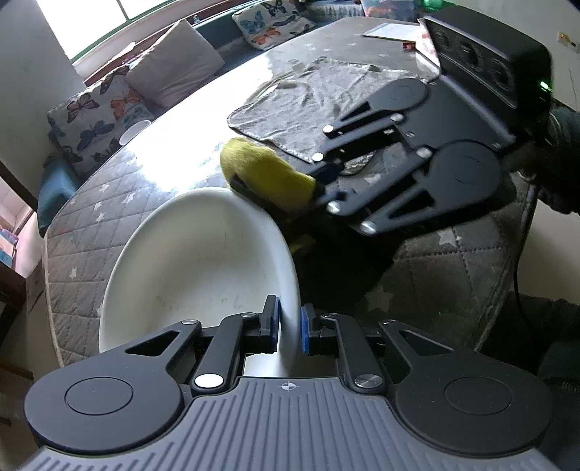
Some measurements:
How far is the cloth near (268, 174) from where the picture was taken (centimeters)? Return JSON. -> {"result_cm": 17.3}
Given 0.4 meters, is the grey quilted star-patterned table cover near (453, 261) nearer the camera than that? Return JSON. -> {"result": true}
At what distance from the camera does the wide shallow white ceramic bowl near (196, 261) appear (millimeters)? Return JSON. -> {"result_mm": 217}
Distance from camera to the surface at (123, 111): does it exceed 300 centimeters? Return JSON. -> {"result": false}
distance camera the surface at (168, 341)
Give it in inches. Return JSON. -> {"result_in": 3.2}
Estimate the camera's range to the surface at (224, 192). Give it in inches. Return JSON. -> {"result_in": 7.7}
